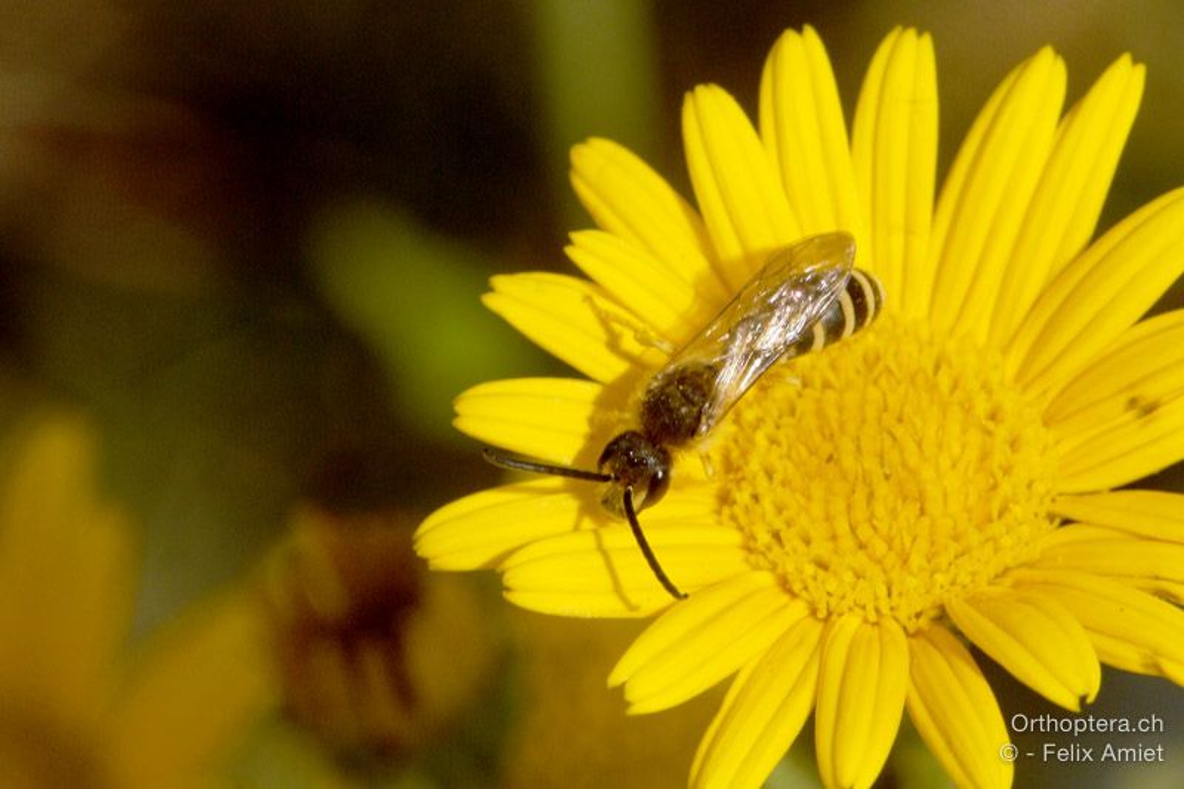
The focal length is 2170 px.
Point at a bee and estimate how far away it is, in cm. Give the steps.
Location: (725, 372)
Opposite edges: (601, 496), (853, 250)
Size in pixels = √((853 − 601)² + (496 − 250)²) = 352 px
Actual size ≈ 1.0 cm
Depth = focal length × actual size / size in pixels = 2170 × 1.0 / 352 = 6.2 cm
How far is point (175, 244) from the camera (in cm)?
8.8
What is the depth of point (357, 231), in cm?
8.5
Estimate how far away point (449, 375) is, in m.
0.080
